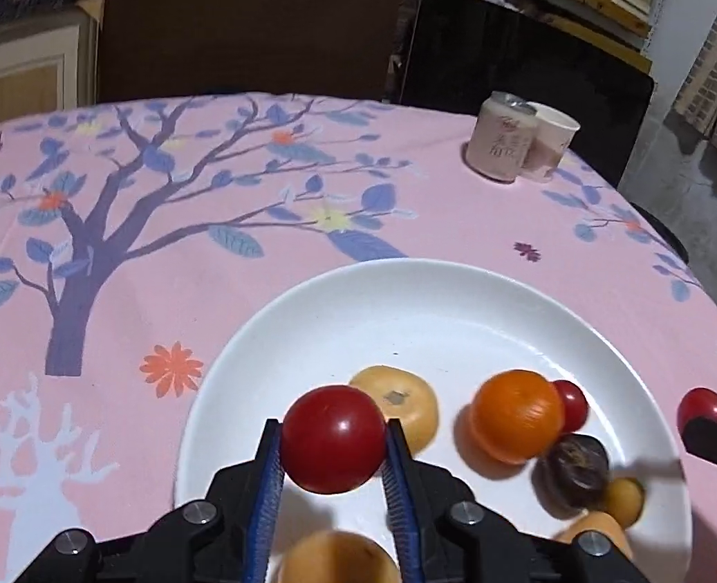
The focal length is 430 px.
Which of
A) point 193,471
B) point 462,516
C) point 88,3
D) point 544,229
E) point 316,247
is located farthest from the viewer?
point 88,3

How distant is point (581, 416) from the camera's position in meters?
0.197

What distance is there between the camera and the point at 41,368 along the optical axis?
17.7 centimetres

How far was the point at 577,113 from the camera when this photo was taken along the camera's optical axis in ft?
4.178

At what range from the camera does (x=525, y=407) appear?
17.6cm

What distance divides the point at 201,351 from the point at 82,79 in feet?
3.660

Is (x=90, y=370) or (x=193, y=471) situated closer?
(x=193, y=471)

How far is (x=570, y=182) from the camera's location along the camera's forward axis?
50.4cm

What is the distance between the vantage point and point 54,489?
5.40 inches

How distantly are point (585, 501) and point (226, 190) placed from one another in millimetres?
327

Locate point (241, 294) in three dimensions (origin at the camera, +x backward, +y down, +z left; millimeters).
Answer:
(-249, 1, 70)

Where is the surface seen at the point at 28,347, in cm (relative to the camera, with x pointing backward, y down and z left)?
(-18.3, 2.7, 18.3)

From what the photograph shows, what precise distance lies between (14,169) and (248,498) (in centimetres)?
42.0

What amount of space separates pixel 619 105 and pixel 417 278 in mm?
1575

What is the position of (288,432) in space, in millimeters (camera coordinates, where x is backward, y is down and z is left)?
(-104, 36, 18)

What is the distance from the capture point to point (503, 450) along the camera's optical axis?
0.177 metres

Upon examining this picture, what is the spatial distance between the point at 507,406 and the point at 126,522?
0.574 feet

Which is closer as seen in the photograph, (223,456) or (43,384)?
(223,456)

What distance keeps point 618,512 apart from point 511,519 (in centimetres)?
5.8

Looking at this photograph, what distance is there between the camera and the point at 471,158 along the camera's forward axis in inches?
17.92

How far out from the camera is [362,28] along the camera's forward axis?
1.065 m

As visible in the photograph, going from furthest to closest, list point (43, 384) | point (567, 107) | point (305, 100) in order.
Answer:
point (567, 107)
point (305, 100)
point (43, 384)

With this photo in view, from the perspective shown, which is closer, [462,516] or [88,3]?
[462,516]
